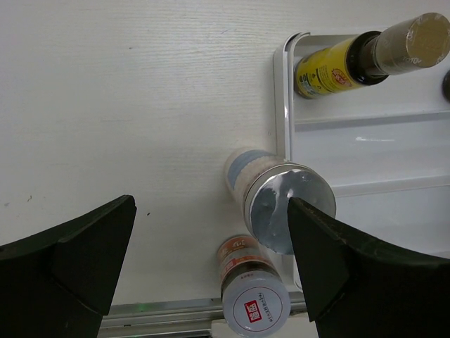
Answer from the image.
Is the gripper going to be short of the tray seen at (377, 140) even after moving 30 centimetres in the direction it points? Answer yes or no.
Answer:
No.
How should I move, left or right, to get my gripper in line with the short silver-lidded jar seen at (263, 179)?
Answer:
Right.
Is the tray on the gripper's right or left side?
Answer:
Right.
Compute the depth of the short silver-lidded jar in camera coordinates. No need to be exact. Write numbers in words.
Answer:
Seventeen centimetres.
